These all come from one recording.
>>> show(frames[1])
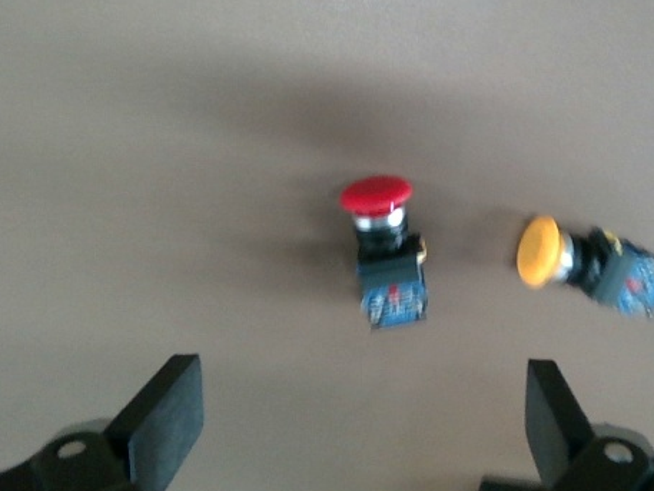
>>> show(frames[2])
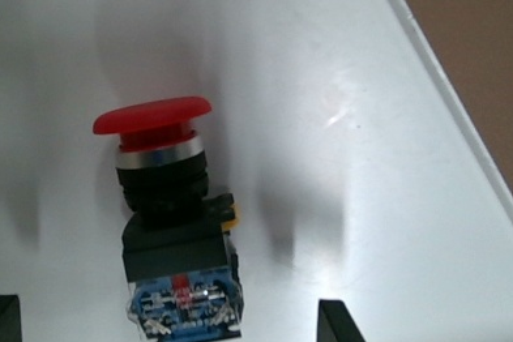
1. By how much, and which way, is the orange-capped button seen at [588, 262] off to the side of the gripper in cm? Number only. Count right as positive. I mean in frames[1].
11.4
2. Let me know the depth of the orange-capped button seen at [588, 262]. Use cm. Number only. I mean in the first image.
30.7
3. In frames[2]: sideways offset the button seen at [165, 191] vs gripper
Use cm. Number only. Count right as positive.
-0.2
